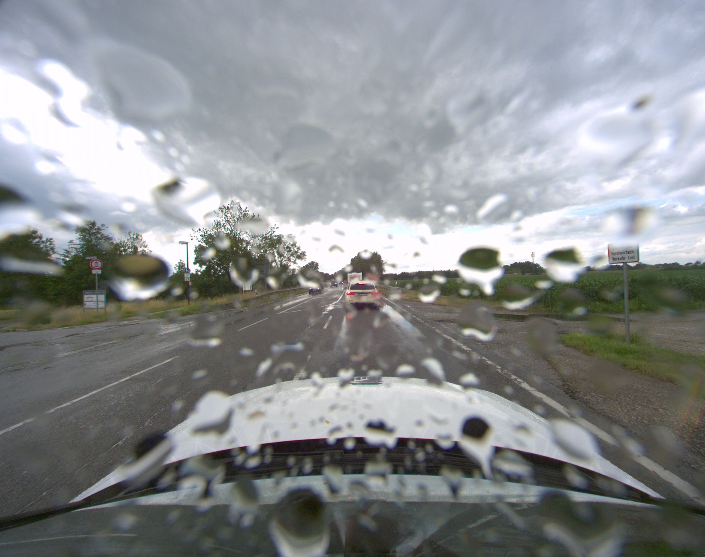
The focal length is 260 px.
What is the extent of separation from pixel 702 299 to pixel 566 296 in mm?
9166

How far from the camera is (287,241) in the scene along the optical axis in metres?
47.5

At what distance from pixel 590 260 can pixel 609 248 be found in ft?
1.38

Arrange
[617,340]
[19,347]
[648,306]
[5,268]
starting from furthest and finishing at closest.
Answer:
[5,268] > [648,306] > [19,347] > [617,340]

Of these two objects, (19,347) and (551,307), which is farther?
(551,307)

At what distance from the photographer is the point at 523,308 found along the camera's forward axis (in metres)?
14.5

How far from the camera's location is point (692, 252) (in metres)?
4.81

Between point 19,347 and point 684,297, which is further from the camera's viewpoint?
point 684,297

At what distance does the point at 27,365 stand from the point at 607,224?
13.3m

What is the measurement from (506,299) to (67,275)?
153 ft

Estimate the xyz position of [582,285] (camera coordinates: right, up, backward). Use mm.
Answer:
(12638, -493, -14827)

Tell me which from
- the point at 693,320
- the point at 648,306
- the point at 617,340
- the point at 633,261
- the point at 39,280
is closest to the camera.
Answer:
the point at 633,261

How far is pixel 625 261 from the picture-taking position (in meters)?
5.46

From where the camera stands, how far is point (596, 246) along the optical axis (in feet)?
19.4

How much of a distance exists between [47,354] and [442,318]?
11.5 metres

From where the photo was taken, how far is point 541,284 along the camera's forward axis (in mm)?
16350

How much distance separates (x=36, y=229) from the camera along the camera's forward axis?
37.5 metres

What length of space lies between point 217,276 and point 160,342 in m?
48.3

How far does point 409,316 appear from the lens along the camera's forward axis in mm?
10522

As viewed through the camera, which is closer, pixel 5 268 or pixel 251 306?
pixel 251 306

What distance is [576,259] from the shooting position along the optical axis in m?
5.99

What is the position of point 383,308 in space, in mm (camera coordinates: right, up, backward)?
(1310, -1584, -13392)

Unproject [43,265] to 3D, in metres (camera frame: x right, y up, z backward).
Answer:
(-43.26, 1.57, -36.34)
